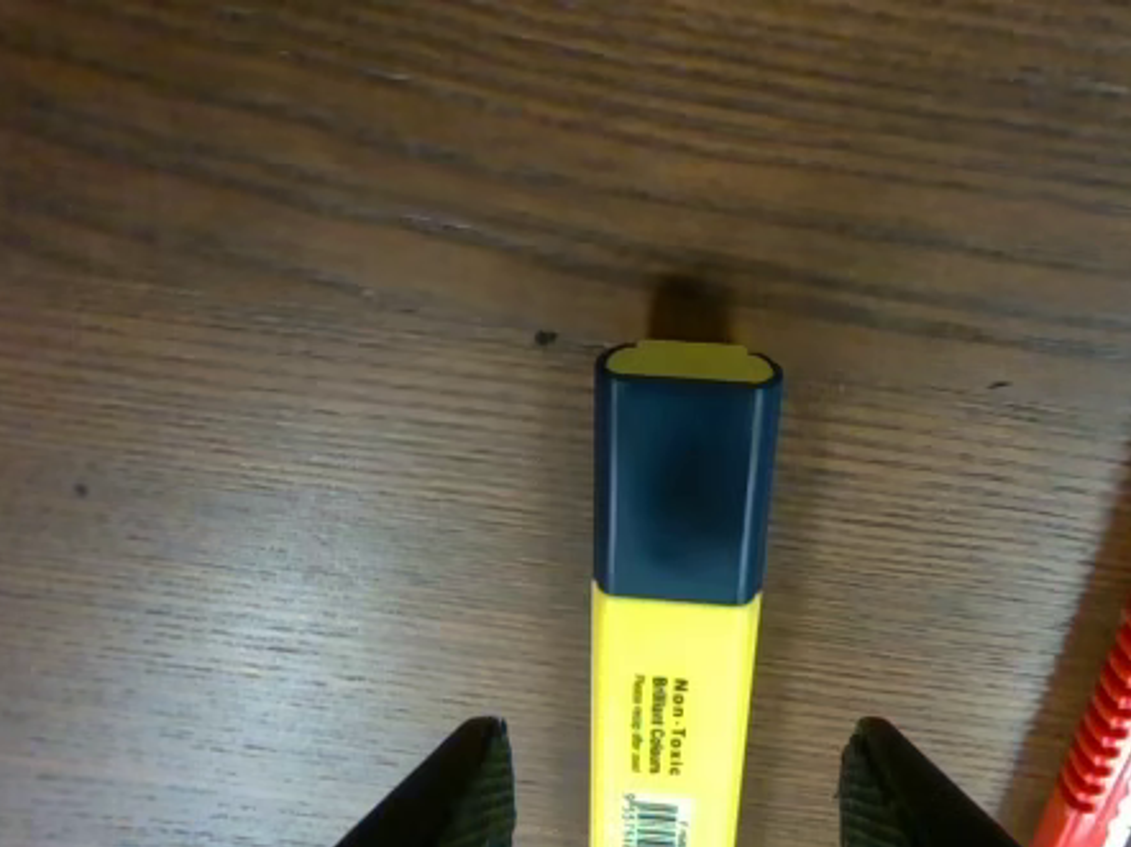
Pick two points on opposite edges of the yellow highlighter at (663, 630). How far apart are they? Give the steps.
Actual size: about 2.3 cm
Edges: (595, 630), (757, 632)
Size in the image = sqrt((757 - 595)^2 + (632 - 630)^2) = 162 px
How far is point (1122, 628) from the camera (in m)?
0.130
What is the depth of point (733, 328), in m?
0.118
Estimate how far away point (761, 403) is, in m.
0.104
